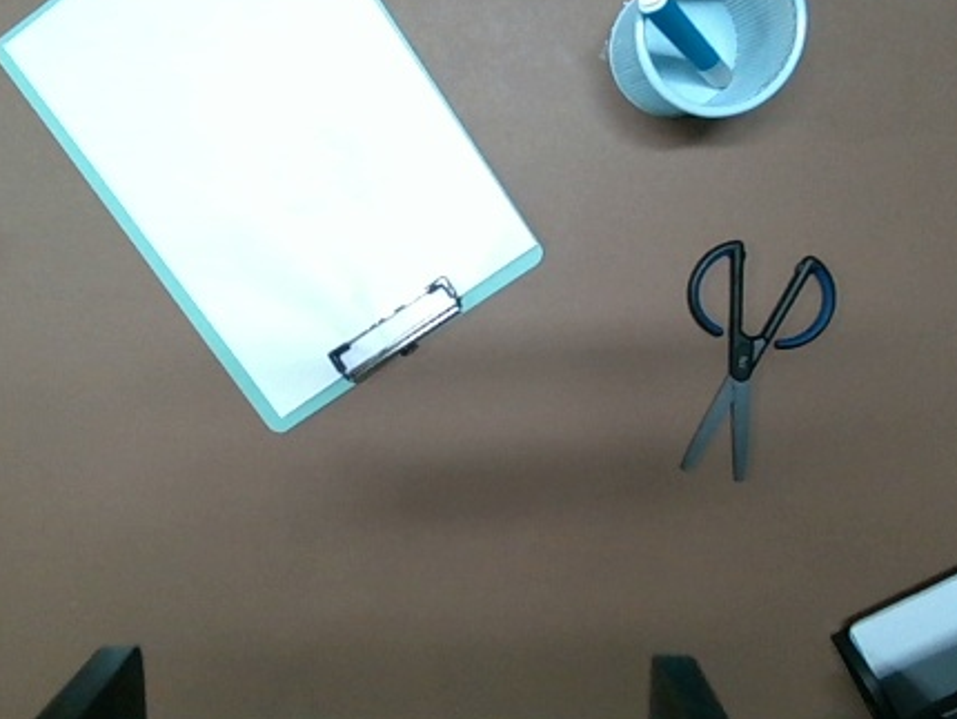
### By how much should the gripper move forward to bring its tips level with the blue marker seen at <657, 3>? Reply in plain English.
That'd be 28.9 centimetres.

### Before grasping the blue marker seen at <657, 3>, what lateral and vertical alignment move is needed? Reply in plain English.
About 11.1 centimetres to the right and 20.7 centimetres up.

